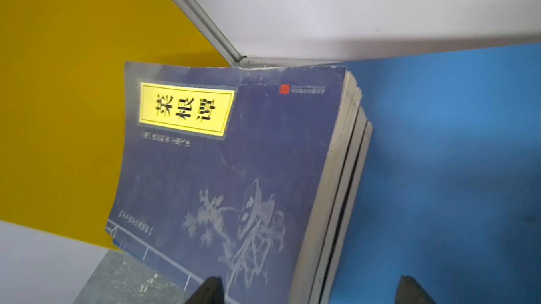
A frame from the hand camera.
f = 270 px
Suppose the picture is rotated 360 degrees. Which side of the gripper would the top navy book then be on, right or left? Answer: left
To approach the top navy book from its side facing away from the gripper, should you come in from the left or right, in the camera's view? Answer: left
